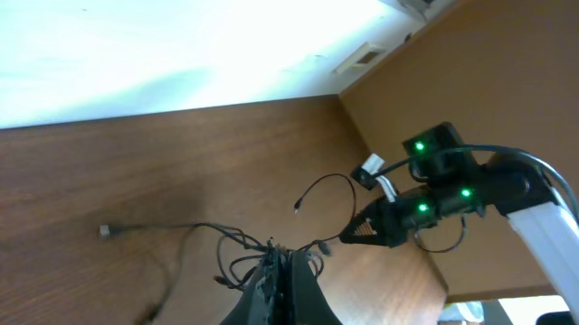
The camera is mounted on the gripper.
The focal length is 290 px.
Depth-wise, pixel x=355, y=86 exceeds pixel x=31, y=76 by 72.9 centimetres.
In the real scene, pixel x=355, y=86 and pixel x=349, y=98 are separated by 5.2 centimetres, point to point.
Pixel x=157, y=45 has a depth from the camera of 40.7 centimetres.
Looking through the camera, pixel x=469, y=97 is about 86.2 centimetres away.
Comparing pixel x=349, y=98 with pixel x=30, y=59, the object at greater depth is pixel x=349, y=98.
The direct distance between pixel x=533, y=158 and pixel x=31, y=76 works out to 61.8 centimetres.
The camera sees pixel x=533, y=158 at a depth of 35.6 centimetres.
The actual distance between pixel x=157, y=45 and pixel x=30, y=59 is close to 14.2 centimetres.
